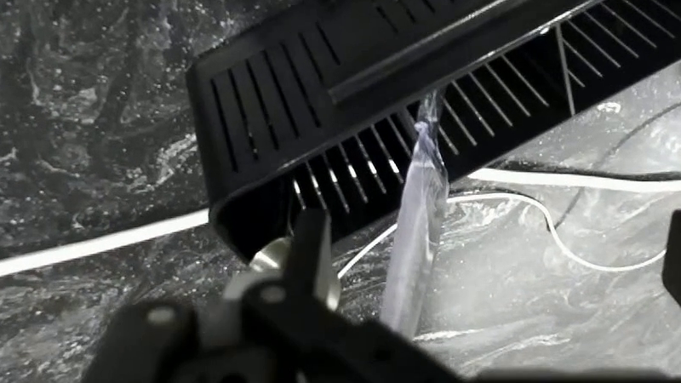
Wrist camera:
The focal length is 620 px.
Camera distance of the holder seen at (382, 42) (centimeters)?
Maybe 30.0 cm.
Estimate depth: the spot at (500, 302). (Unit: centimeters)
Estimated at 63.5 cm.
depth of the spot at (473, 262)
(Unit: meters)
Roughly 0.574 m from the viewpoint.
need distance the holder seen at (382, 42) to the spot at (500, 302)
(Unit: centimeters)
About 40.9 cm.
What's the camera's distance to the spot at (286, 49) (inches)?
12.9 in or so.
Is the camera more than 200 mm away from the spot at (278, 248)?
Yes.
